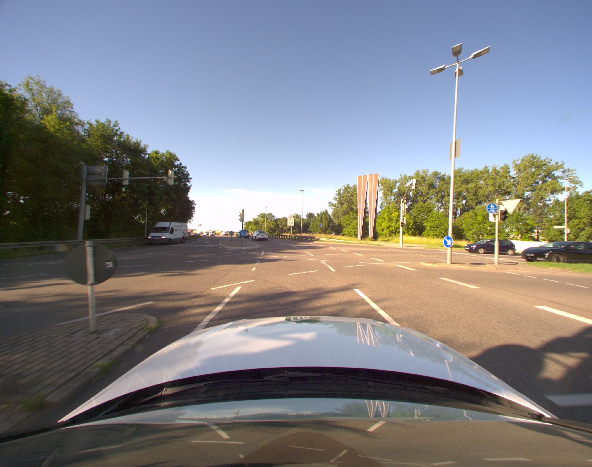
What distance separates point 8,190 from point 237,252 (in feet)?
50.0

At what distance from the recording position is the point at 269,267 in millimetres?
9747

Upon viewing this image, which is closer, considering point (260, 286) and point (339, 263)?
point (260, 286)

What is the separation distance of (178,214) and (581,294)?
4357 cm

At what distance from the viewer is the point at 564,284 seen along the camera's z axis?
6.98m

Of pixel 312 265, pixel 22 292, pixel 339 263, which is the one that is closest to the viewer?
pixel 22 292

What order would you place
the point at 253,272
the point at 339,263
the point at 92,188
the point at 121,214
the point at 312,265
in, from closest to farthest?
the point at 253,272, the point at 312,265, the point at 339,263, the point at 92,188, the point at 121,214

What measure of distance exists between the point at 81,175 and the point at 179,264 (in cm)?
1642

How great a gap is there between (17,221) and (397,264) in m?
25.7

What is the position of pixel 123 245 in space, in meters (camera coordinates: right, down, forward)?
(-16.76, 1.23, 21.02)

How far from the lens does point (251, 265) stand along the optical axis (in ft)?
34.1

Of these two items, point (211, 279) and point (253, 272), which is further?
point (253, 272)

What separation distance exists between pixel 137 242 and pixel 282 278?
26.7 m

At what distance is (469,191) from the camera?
74.3m

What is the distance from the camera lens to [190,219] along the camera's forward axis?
47483mm

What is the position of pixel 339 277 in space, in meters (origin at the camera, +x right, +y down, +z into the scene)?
(1.39, 1.56, 7.70)

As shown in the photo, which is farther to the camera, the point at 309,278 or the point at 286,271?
the point at 286,271

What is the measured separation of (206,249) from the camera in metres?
18.1

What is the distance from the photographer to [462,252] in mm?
21957

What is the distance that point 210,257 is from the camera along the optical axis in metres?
13.2

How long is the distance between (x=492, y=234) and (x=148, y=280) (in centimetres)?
7174

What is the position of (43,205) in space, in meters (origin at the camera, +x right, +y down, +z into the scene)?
(-20.43, -2.11, 17.63)

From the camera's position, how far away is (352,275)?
8.00 meters
